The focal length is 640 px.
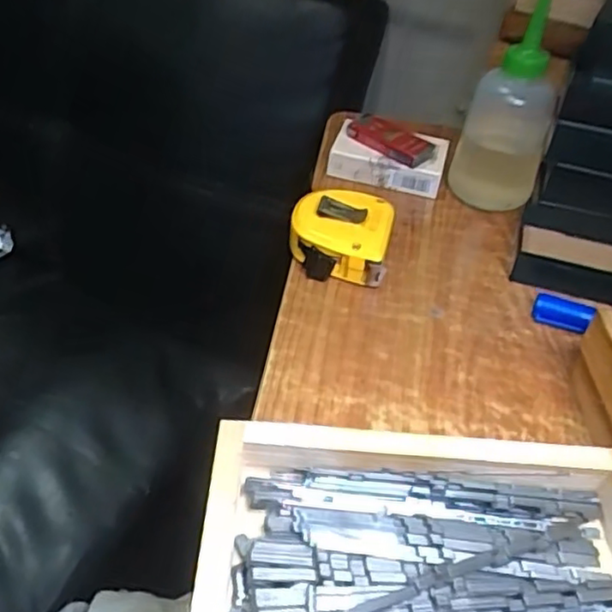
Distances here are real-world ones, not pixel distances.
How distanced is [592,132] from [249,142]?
0.42 metres

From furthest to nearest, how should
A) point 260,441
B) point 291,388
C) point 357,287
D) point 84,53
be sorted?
point 84,53 → point 357,287 → point 291,388 → point 260,441

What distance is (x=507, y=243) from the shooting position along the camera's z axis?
47.2cm

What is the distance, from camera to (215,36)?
28.47 inches

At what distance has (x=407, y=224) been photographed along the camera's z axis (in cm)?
47.9

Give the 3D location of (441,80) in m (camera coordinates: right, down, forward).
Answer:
(0.166, -0.276, 0.776)

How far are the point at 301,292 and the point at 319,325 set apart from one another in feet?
0.10

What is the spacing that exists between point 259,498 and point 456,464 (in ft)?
0.31

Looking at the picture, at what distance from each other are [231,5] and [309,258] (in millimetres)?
469

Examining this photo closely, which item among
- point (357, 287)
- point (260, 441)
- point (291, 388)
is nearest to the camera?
point (260, 441)

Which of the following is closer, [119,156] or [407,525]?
[407,525]

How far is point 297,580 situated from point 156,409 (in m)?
0.55

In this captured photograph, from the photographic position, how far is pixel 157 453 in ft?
2.38

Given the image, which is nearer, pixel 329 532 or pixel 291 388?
pixel 329 532

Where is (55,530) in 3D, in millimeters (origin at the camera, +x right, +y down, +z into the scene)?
(-263, 235, 667)

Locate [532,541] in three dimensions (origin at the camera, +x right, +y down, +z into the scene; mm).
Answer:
(103, 107, 289)

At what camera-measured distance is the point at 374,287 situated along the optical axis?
42.1 cm

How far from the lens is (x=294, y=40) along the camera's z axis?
69.0 centimetres

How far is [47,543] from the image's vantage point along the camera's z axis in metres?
0.66

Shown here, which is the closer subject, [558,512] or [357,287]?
[558,512]

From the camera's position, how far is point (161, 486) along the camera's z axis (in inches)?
27.86

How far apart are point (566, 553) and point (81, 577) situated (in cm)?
51.5

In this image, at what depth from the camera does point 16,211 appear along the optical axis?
102.1cm
